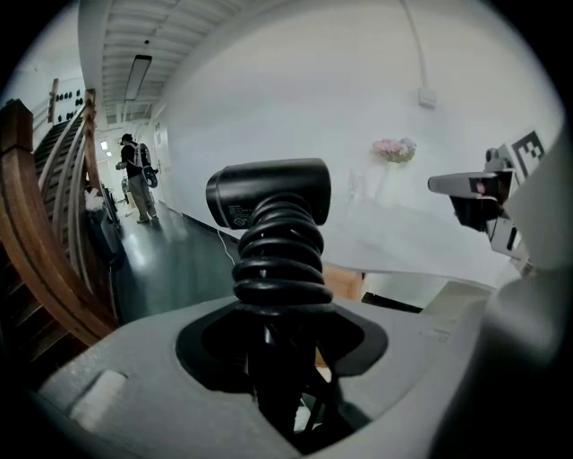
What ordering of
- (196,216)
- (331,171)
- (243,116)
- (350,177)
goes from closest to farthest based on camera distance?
(350,177), (331,171), (243,116), (196,216)

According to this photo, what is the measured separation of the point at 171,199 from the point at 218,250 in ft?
6.483

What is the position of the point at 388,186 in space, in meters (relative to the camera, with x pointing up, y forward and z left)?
(0.187, 0.507, -0.466)

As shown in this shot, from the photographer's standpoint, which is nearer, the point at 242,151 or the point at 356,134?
the point at 356,134

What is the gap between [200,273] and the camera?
1152 millimetres

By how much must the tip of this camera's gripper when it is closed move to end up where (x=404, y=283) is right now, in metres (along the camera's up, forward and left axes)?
(-0.351, 0.629, -0.851)

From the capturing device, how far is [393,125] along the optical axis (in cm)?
45.8

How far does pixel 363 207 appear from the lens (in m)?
0.497

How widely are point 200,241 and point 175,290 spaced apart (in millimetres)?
720

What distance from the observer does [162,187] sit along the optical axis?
94.03 inches

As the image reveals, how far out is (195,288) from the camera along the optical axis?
1015 millimetres

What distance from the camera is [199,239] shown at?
1602 mm

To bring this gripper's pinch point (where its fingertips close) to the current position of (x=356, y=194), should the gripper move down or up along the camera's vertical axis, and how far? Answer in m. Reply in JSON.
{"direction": "up", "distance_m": 0.193}

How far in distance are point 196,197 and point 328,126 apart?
71.30 inches

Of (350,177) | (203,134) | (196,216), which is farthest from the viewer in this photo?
(196,216)

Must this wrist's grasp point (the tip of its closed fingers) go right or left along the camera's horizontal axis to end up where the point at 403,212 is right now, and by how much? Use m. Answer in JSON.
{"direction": "right", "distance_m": 0.511}

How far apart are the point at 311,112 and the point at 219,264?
1455 mm

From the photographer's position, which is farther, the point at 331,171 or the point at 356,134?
the point at 331,171

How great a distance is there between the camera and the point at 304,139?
72.7cm

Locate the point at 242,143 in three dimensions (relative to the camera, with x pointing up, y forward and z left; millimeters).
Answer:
(677, 965, 342)

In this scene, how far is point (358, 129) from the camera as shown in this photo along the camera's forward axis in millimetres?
558

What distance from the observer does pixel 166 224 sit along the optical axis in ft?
6.266

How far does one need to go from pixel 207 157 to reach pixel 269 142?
2.763 ft

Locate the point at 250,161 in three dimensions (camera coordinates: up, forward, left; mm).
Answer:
(523, 997, 273)

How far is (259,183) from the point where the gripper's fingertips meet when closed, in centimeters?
10.1

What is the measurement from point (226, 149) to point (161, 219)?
2.173 metres

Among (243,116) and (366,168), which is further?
(243,116)
